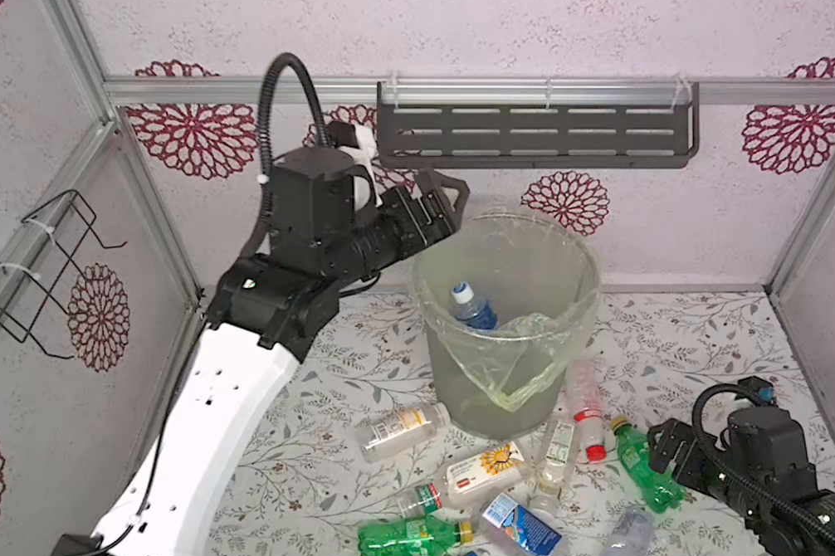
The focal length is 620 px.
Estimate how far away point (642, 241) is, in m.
1.21
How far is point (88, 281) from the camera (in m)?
0.94
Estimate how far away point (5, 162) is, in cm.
76.4
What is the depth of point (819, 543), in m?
0.52
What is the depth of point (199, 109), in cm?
98.5
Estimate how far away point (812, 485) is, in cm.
58.8
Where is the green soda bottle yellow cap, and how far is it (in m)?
(422, 537), 0.853 m
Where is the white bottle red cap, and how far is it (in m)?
(584, 375), 1.039 m
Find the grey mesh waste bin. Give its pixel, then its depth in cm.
(456, 402), 100.1 cm
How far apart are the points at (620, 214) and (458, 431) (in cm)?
51.6
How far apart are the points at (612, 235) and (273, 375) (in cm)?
87.8
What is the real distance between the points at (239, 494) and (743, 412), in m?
0.73
